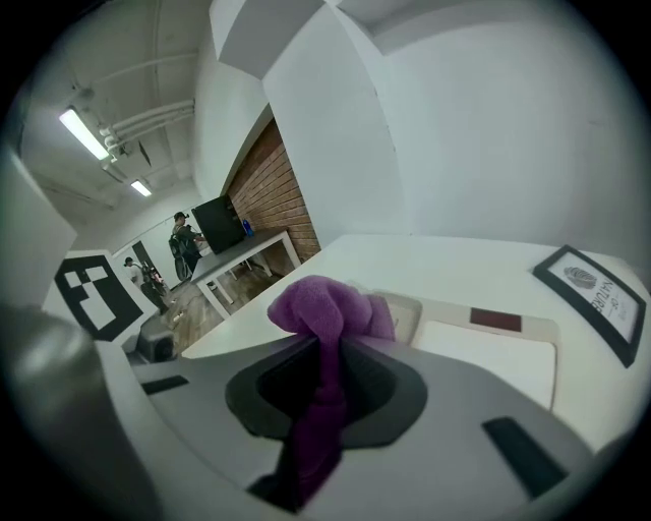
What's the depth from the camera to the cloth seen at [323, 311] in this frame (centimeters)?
9.8 cm
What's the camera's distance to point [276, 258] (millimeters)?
1817 mm
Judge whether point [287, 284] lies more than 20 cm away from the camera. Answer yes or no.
yes
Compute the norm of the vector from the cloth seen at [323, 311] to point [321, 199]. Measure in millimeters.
501 mm
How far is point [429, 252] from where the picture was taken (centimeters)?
28.4 cm
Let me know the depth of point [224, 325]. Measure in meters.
0.280 m
